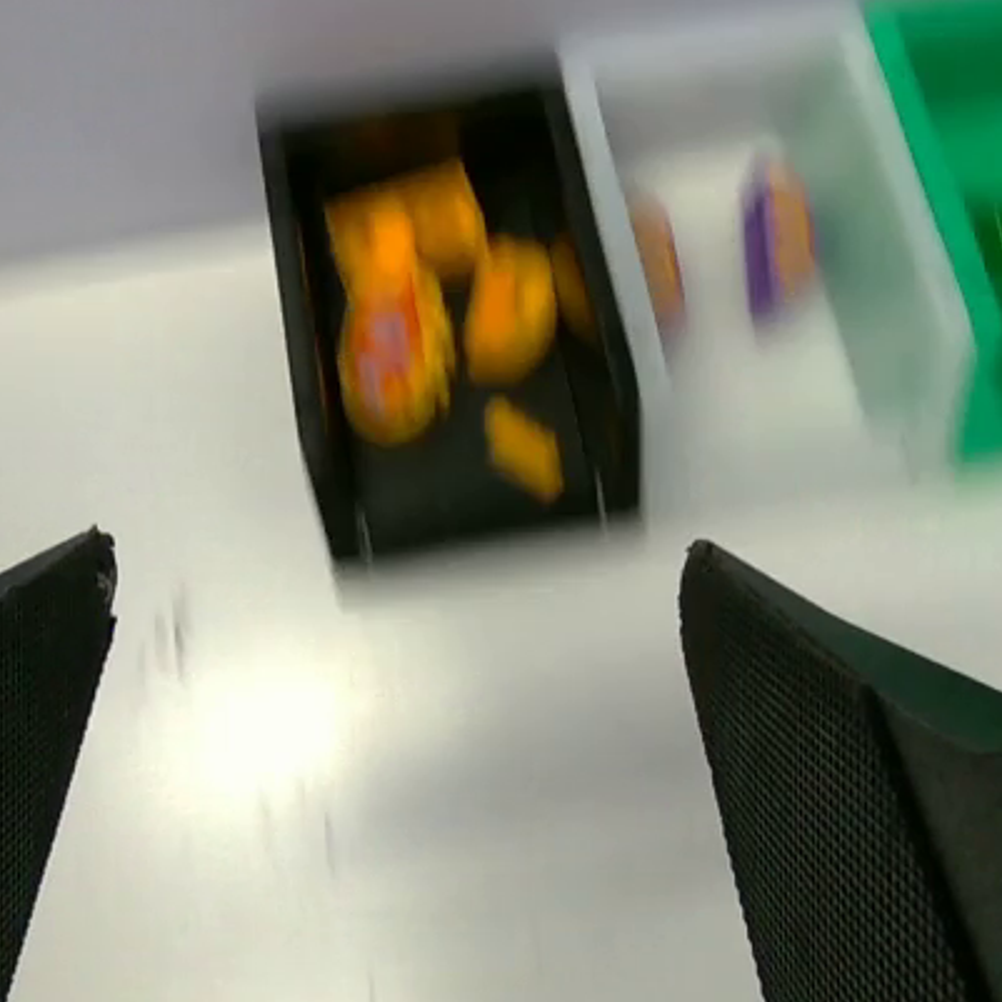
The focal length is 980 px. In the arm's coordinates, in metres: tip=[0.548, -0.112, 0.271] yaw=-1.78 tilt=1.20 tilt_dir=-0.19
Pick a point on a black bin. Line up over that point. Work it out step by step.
Black bin: at (486, 520)
Going straight down, the gripper lands at: (440, 683)
Error right in the picture: about 0.017 m
Error up in the picture: about 0.059 m
Picture right, in the arm's axes = (cos(yaw), sin(yaw)) = (cos(-1.78), sin(-1.78)) = (-0.208, -0.978)
Picture up, in the arm's axes = (-sin(yaw), cos(yaw)) = (0.978, -0.208)
Move = error right * picture right + error up * picture up = 0.017 * (-0.208, -0.978) + 0.059 * (0.978, -0.208) = (0.054, -0.029) m
New position = tip + move = (0.548, -0.112) + (0.054, -0.029) = (0.602, -0.141) m
Distance to move = sqrt(0.054^2 + (-0.029)^2) = 0.061 m
Lined up to begin with (within 0.02 m)? 0.061 >= 0.02, so no
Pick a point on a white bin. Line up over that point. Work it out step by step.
White bin: at (785, 396)
Going straight down, the gripper lands at: (440, 683)
Error right in the picture: about 0.147 m
Error up in the picture: about 0.121 m
Picture right, in the arm's axes = (cos(yaw), sin(yaw)) = (cos(-1.78), sin(-1.78)) = (-0.208, -0.978)
Picture up, in the arm's axes = (-sin(yaw), cos(yaw)) = (0.978, -0.208)
Move = error right * picture right + error up * picture up = 0.147 * (-0.208, -0.978) + 0.121 * (0.978, -0.208) = (0.088, -0.169) m
New position = tip + move = (0.548, -0.112) + (0.088, -0.169) = (0.636, -0.281) m
Distance to move = sqrt(0.088^2 + (-0.169)^2) = 0.191 m
Lined up to begin with (within 0.02 m)? 0.191 >= 0.02, so no
